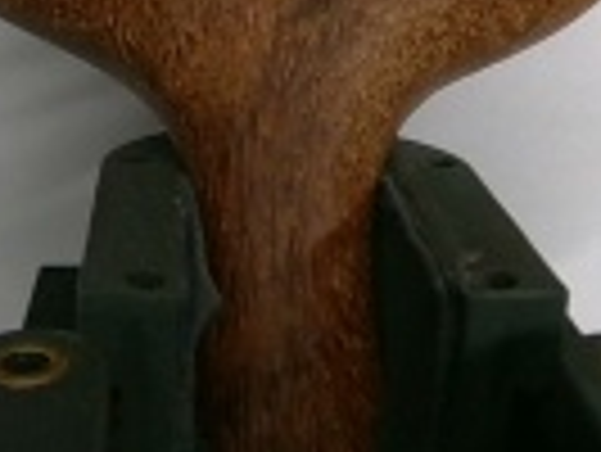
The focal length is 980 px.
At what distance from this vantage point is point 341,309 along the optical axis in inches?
3.73

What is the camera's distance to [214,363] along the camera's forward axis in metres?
0.094

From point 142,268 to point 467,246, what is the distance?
2.8 cm

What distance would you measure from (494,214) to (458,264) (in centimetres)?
1.2

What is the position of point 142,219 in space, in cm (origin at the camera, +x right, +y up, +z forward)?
(-1.5, 0.1, 8.9)

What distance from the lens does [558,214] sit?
0.159 metres

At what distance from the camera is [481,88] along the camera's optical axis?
0.526ft

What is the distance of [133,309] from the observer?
0.077 metres

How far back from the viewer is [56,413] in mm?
68

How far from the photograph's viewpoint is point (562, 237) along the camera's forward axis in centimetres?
15.8

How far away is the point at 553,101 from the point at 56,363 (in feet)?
0.365

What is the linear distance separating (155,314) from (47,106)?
74mm

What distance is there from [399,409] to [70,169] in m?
0.072

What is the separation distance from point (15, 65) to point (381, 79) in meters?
0.069

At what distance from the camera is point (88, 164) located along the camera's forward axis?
14.2 cm

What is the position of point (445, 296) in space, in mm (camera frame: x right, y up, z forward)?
(11, -6, 80)

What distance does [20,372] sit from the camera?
74 millimetres

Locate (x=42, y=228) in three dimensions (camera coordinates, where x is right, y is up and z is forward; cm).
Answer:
(-3.7, 0.0, 13.9)
